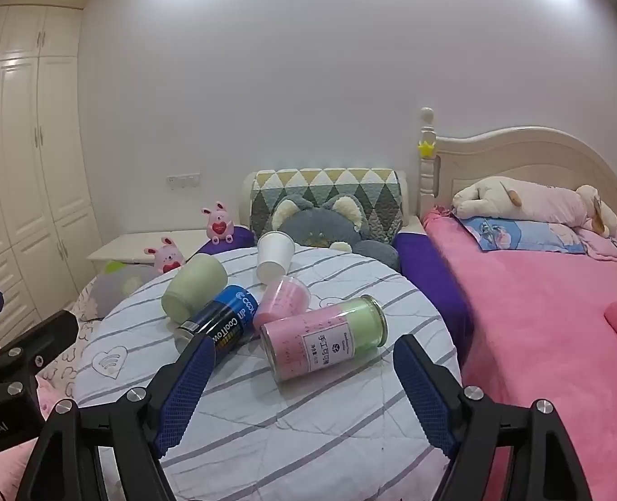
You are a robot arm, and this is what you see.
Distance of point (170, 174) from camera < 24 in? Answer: No.
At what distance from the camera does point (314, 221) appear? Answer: 41.7 in.
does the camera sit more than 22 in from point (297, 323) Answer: No.
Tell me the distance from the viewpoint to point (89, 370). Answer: 10.8 in.
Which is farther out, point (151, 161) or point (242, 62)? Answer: Point (151, 161).
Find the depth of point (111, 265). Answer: 47.9 in.
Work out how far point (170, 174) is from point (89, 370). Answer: 56.1 in.
